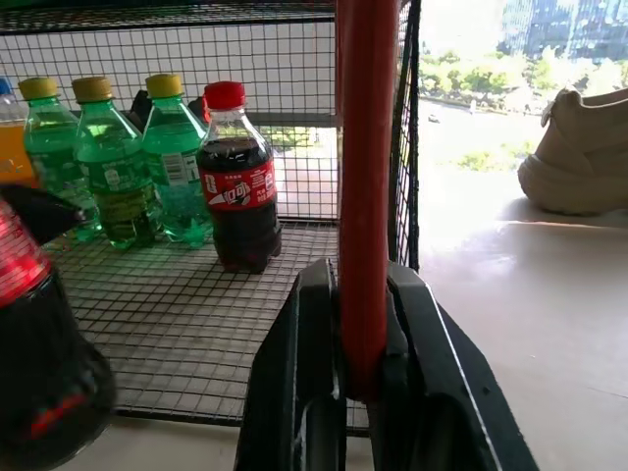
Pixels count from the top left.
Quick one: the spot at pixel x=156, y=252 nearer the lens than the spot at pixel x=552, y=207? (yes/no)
yes

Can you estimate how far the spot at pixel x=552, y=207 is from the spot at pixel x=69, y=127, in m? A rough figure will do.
0.51 m

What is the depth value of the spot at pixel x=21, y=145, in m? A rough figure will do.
0.38 m

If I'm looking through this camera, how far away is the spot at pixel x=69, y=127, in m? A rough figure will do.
0.36 m

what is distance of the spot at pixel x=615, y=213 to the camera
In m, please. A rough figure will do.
0.42 m

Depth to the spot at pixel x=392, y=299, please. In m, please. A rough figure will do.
0.07 m

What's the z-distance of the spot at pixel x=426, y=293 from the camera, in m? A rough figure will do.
0.07 m

